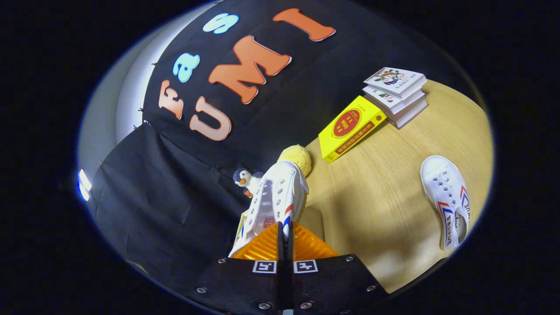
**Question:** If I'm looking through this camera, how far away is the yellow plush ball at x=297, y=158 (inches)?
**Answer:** Its depth is about 20.6 inches.

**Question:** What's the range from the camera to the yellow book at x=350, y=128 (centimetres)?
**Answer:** Looks like 42.6 centimetres.

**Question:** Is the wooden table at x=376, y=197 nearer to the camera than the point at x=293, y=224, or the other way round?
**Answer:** the point at x=293, y=224

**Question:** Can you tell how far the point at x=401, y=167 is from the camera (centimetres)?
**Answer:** It's about 26.4 centimetres away.

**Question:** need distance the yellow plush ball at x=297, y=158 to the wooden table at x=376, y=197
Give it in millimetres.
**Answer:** roughly 314 millimetres

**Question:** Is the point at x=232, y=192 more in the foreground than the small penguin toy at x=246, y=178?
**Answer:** no

